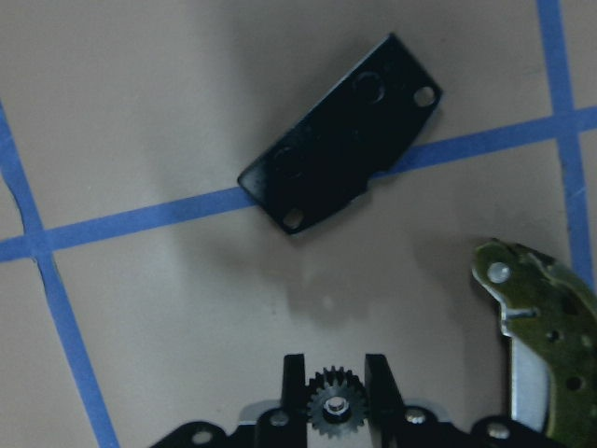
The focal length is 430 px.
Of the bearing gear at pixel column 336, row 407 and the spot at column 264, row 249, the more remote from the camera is the spot at column 264, row 249.
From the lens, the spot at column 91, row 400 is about 19.9 centimetres away.
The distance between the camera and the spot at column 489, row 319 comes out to 20.1 centimetres.
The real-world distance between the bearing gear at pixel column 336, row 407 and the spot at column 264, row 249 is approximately 7.1 centimetres.
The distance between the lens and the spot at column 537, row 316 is 18.5 centimetres.
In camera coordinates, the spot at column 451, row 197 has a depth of 18.8 centimetres.
